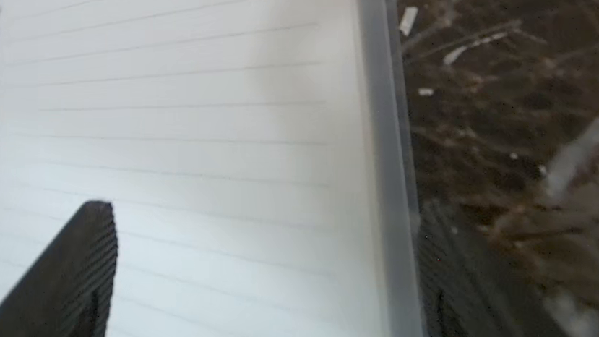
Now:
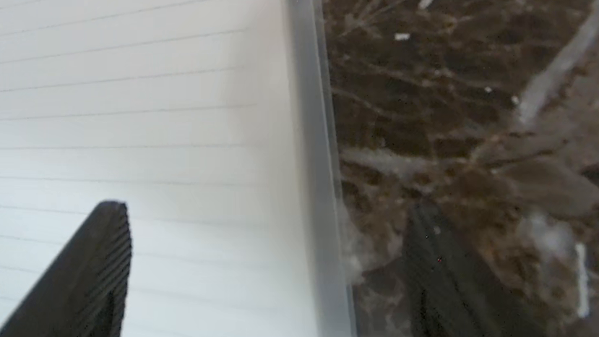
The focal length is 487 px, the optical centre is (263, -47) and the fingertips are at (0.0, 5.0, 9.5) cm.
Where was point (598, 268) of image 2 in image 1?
out of view
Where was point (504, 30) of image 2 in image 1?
[532, 94]
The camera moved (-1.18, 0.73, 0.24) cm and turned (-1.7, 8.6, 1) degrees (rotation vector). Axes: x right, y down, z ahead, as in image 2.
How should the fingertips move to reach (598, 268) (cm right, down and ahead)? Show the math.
Match in image 1: out of view, so can't triangulate
Estimated depth ≈ 9.1 cm
Right of the camera ≈ 6.3 cm
Down from the camera ≈ 5.5 cm
Offset = (right, down, depth) − fingertips = (6.3, 5.5, 9.1) − (0.0, 5.0, 9.5) = (6.3, 0.5, -0.4) cm
Would the fingertips close on that exact spot? no
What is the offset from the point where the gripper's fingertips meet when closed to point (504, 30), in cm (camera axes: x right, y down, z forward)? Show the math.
Match in image 1: (532, 94)
Lens distortion: small
Corrected for the turn = (532, 94) rotated by (1.7, -8.6, -1) degrees = (444, 66)
Parallax in x = 444 − 504 = -60 px
Pixels from centre = 444 − 263 = 181 px
Depth = (focal length × move right − pixels from centre × move ahead) / parallax = (487 × (-1.18) − 181 × 0.24) / (-60) = (-574.66 − 43.44) / (-60) = -618.1 / (-60) = 10.3 cm
Right of the camera = (x − centre x) × depth / focal length = (504 − 263) × 10.3 / 487 = 5.1 cm
Down from the camera = (y − centre y) × depth / focal length = (30 − (-47)) × 10.3 / 487 = 1.6 cm
Offset = (right, down, depth) − fingertips = (5.1, 1.6, 10.3) − (0.0, 5.0, 9.5) = (5.1, -3.4, 0.8) cm
Would the fingertips close on that exact spot? no
